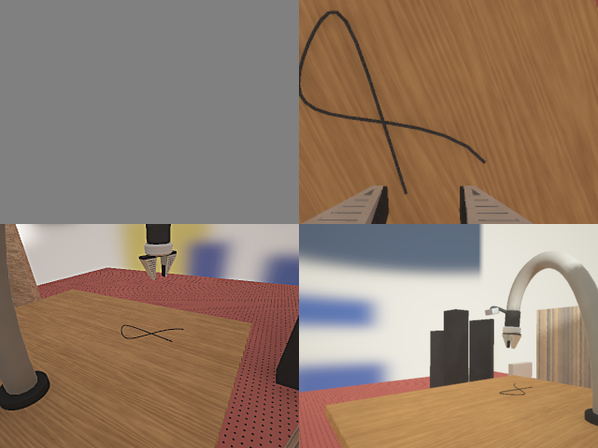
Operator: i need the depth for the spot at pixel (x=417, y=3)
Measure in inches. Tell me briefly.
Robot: The depth is 10.8 inches.
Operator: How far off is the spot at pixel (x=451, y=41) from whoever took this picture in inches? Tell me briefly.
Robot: Somewhere near 11.3 inches.
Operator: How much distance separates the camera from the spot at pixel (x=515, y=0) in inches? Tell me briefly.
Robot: It's roughly 11.0 inches from the lens.
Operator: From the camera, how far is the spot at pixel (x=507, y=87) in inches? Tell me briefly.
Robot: Maybe 11.8 inches.
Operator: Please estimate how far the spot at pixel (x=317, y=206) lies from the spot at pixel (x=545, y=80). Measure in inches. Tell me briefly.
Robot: Just about 9.9 inches.
